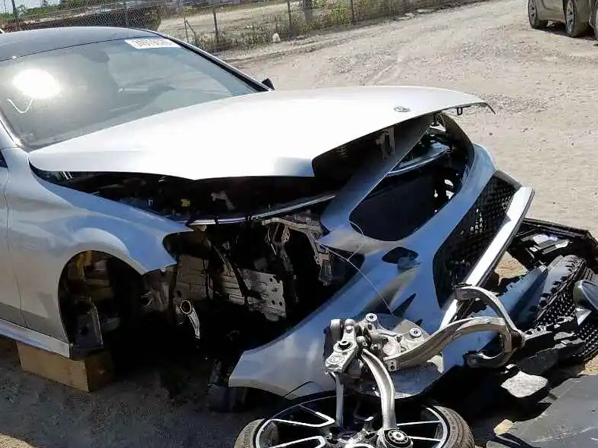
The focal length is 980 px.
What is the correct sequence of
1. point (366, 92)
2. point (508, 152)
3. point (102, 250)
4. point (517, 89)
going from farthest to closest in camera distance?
1. point (517, 89)
2. point (508, 152)
3. point (366, 92)
4. point (102, 250)

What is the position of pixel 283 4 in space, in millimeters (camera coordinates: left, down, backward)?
(536, -6855, -31722)

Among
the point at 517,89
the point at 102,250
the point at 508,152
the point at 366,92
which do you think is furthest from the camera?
the point at 517,89

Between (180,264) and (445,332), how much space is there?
129cm

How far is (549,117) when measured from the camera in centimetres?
1016

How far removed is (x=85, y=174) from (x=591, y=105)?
285 inches

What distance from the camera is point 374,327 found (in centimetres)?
373

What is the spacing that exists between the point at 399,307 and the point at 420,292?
0.13 m

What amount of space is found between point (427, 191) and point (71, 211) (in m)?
1.64

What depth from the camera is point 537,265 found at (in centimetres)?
522

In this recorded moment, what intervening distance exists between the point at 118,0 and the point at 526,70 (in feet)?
44.1

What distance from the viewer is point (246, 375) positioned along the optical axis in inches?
154

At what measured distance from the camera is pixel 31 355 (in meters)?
4.98

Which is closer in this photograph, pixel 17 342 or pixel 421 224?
pixel 421 224

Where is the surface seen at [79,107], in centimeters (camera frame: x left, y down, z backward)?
(111, -59, -496)

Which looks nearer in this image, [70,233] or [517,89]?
[70,233]

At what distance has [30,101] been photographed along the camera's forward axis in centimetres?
492

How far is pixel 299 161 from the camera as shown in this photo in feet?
12.5

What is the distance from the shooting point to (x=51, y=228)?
172 inches

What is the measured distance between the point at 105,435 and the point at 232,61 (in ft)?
56.2

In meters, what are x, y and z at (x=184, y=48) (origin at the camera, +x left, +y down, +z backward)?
(0.70, -1.06, -6.03)

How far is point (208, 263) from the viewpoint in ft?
13.9

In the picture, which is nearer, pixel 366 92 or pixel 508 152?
pixel 366 92
